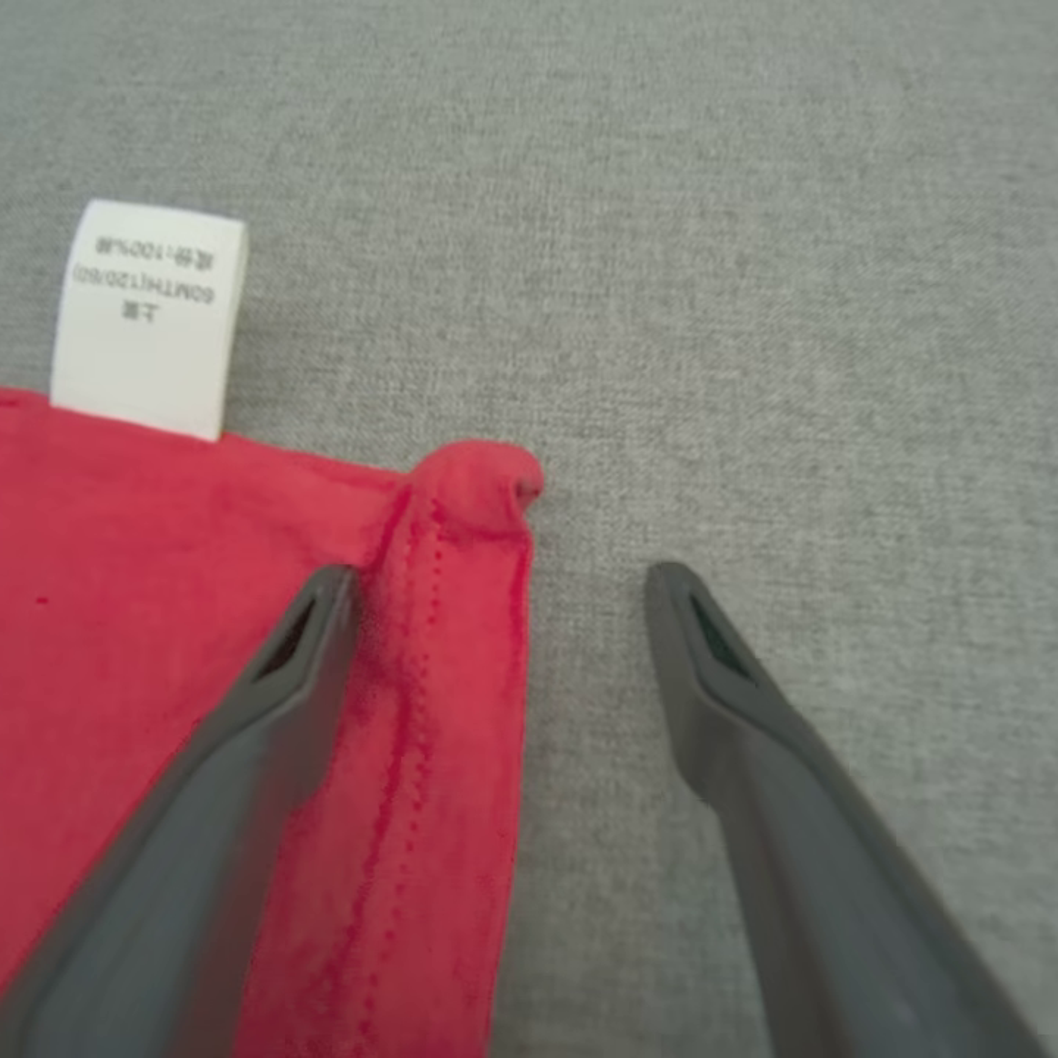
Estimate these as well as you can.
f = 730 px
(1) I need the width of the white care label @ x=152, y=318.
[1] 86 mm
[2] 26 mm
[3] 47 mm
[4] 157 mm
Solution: [2] 26 mm
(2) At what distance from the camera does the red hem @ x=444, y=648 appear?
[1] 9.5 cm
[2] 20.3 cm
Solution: [1] 9.5 cm
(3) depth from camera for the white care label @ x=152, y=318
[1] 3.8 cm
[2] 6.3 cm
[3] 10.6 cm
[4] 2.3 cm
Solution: [3] 10.6 cm
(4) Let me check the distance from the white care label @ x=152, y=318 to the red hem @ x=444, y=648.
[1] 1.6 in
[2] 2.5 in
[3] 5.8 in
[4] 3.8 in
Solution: [2] 2.5 in
